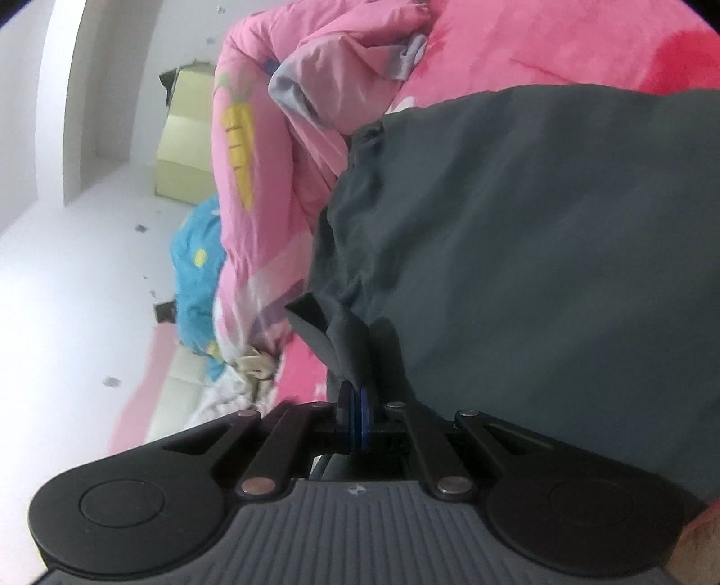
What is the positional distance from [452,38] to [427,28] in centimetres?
14.3

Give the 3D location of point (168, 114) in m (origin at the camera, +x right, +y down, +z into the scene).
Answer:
(-1.320, -1.348, 1.774)

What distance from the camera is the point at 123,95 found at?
6.107 feet

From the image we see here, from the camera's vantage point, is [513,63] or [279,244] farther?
[279,244]

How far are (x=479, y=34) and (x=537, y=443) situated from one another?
352mm

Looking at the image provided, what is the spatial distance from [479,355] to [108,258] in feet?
7.303

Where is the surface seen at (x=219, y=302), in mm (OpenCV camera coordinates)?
(-328, -15, 749)

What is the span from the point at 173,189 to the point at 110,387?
1.616 m

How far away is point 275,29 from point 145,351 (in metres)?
1.474

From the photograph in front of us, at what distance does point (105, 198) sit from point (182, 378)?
5.662 ft

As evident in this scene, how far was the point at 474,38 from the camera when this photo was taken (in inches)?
9.45

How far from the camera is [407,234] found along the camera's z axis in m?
0.206

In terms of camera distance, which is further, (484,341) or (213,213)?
(213,213)

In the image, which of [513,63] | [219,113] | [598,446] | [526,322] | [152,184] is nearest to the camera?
[598,446]

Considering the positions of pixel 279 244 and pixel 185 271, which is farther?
pixel 185 271

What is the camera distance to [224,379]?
871 mm

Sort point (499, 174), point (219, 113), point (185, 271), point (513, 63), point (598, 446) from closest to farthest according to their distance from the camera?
point (598, 446) → point (499, 174) → point (513, 63) → point (219, 113) → point (185, 271)

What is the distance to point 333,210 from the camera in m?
0.370

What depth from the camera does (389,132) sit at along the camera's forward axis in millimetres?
324

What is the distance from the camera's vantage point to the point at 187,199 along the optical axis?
224.0cm

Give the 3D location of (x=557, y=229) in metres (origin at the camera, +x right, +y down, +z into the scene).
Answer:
(0.070, -0.028, 0.102)

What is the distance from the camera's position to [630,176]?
73mm

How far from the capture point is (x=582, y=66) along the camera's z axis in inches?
4.04
